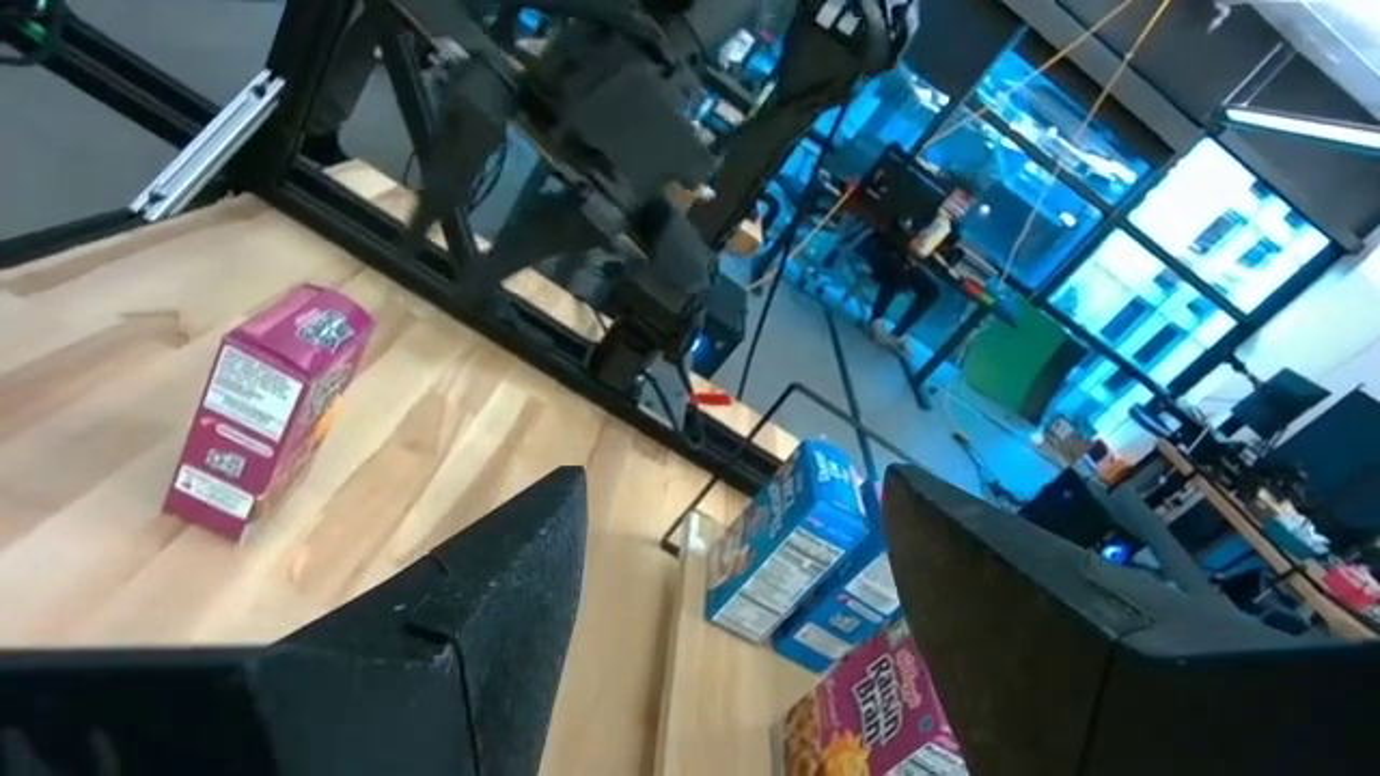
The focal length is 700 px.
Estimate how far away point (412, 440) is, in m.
0.502
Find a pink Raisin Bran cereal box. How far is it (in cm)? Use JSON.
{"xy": [290, 354], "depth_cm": 32.0}
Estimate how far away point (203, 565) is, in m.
0.350
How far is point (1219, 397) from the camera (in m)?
3.966
